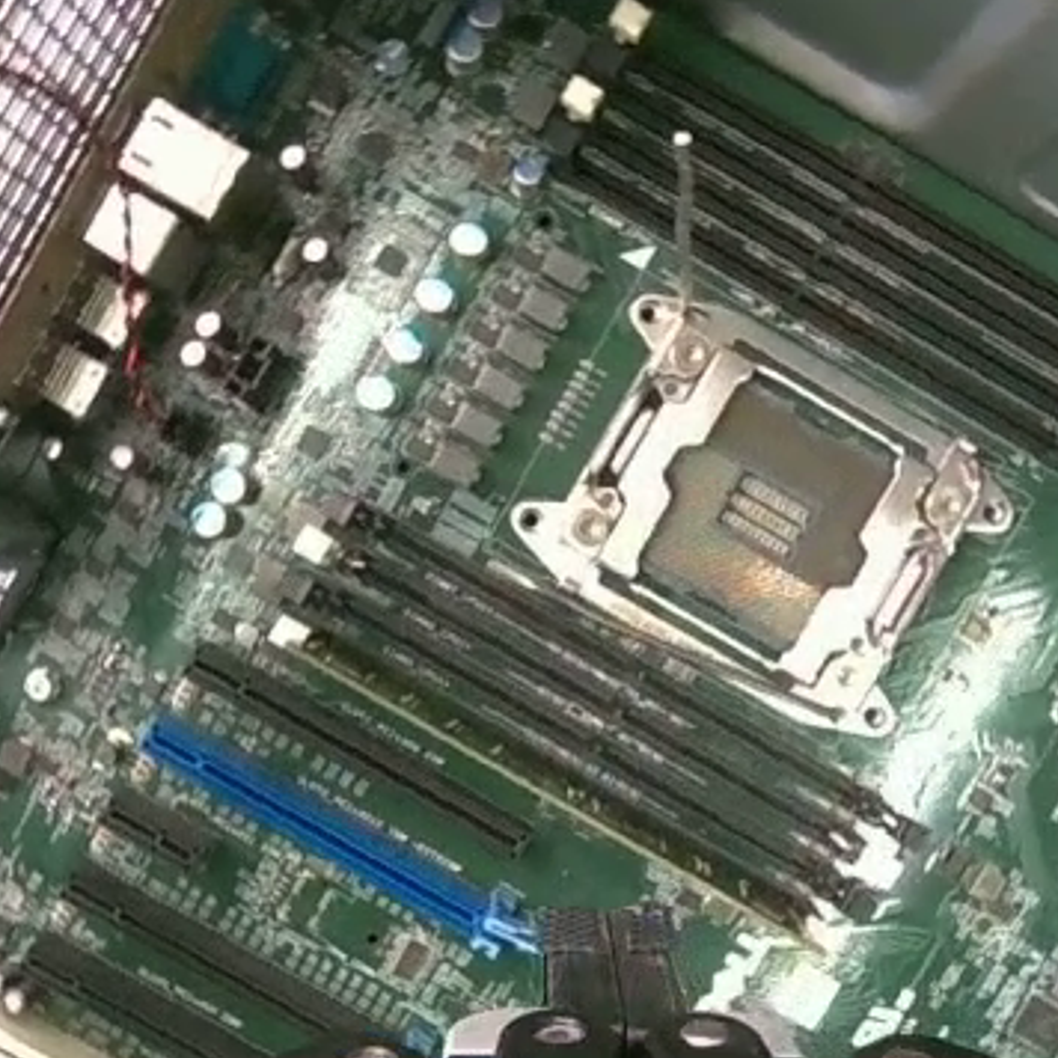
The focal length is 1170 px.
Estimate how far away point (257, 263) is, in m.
0.28
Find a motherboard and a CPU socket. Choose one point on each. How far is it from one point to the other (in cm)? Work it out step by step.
Motherboard: at (613, 500), depth ≈ 27.7 cm
CPU socket: at (765, 515), depth ≈ 27.8 cm
Offset in the image plane ≈ 3.6 cm
Depth offset = 27.8 - 27.7 = 0.1 cm
Distance = sqrt(offset in the image plane^2 + depth offset^2) = sqrt(3.6^2 + 0.1^2) = 3.6 cm
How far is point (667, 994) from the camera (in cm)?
12.7
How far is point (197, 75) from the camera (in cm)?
26.1
